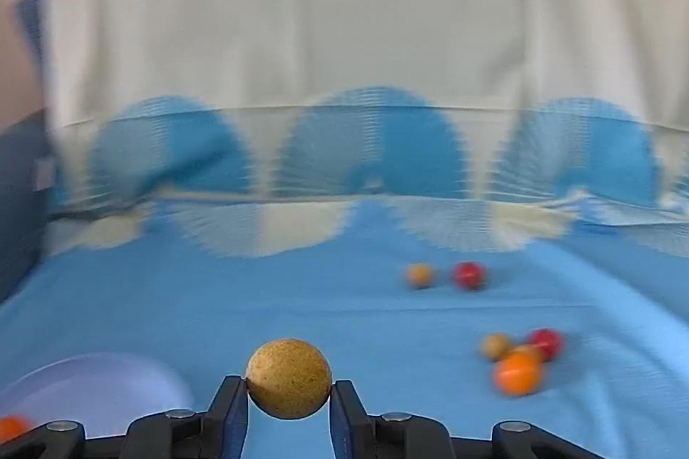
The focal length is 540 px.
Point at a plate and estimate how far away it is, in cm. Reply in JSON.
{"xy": [109, 381], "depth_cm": 47.1}
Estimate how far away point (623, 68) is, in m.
0.59
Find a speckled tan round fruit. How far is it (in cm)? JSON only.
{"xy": [289, 378], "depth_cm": 13.2}
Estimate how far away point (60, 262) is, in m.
0.68
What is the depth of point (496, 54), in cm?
64.4
